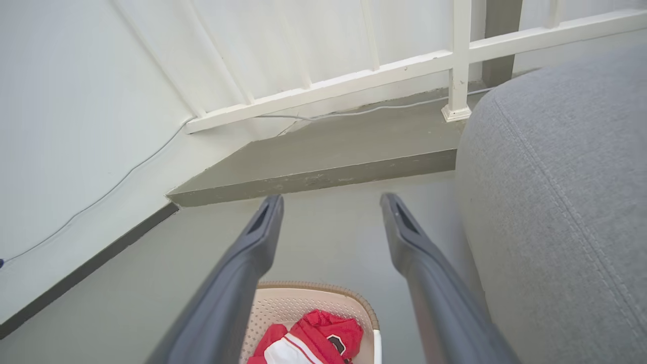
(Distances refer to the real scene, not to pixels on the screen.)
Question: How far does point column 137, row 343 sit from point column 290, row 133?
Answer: About 76.9 cm apart.

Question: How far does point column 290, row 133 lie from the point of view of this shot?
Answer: Approximately 96.0 cm.

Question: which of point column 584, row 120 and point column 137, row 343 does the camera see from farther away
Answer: It's point column 137, row 343.

